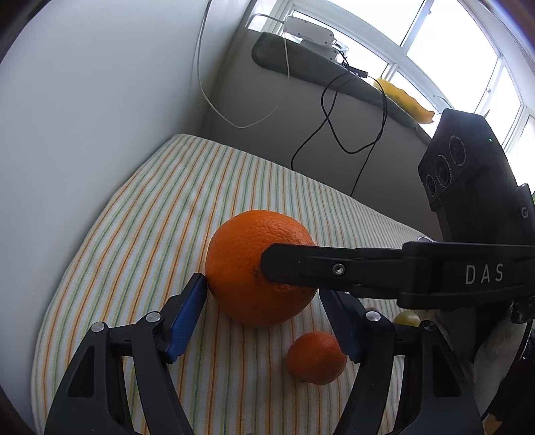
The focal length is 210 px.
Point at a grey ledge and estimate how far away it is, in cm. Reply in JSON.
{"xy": [298, 60], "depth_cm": 31.8}
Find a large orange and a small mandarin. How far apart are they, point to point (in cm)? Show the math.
Large orange: at (257, 271), depth: about 10.0 cm
Small mandarin: at (316, 358), depth: about 9.3 cm
Difference across the image: about 6.1 cm
Depth difference = 10.0 - 9.3 = 0.7 cm
Distance = sqrt(difference across the image^2 + depth difference^2) = sqrt(6.1^2 + 0.7^2) = 6.1 cm
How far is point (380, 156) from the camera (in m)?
0.456
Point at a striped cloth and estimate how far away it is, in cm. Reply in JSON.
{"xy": [167, 201], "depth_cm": 16.6}
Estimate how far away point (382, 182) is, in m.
0.512
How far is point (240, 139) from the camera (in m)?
0.451
